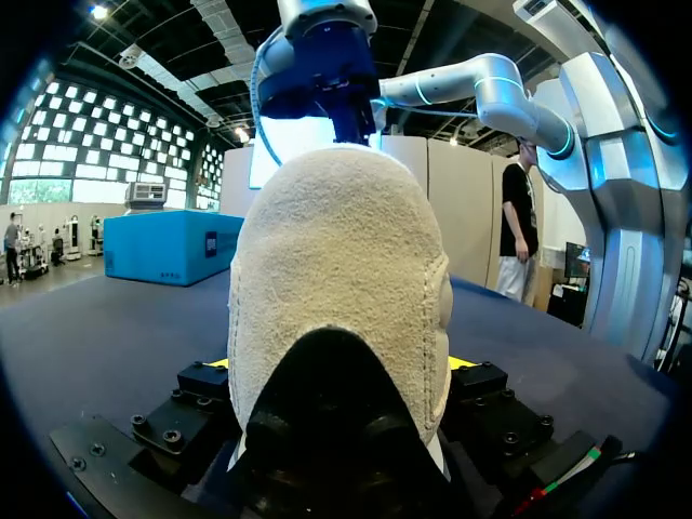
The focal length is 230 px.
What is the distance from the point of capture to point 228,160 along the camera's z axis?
223.0cm

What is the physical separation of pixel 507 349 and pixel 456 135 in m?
6.37

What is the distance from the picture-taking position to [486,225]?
2084 millimetres

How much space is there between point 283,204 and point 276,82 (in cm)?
16.1

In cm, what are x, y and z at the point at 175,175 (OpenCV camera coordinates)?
(-483.6, -255.5, 489.8)

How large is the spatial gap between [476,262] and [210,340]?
248.4 cm

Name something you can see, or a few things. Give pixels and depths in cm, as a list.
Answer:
- fuzzy cream shoe (341, 271): 5.6 cm

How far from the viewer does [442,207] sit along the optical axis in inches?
81.74

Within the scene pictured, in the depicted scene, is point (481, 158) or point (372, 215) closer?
point (372, 215)

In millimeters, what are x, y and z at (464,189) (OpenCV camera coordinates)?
(1243, -773, 2042)

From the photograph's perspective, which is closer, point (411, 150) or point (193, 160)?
point (411, 150)

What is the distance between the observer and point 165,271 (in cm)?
33.9

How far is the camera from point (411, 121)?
194.16 inches

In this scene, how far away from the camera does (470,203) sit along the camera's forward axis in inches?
81.06

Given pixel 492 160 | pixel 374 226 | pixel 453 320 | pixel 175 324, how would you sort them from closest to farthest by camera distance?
pixel 374 226 < pixel 175 324 < pixel 453 320 < pixel 492 160

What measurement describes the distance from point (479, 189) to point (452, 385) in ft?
8.38

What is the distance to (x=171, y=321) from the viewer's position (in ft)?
0.68

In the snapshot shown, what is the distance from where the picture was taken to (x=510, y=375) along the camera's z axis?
140 mm
